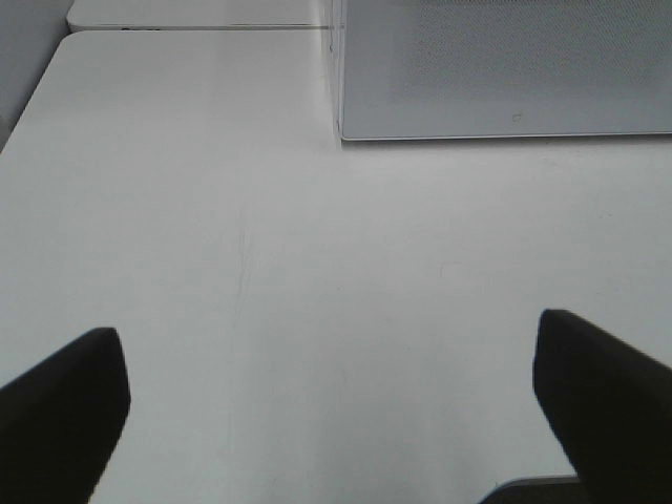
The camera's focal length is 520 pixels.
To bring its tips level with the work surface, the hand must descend 24.0cm.
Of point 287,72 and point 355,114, point 287,72 is lower.
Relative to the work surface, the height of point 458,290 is 0.0cm.
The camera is 35.2cm above the work surface.
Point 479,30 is 12.7cm above the work surface.
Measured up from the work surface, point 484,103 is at 5.2cm.
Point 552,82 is 7.3cm above the work surface.
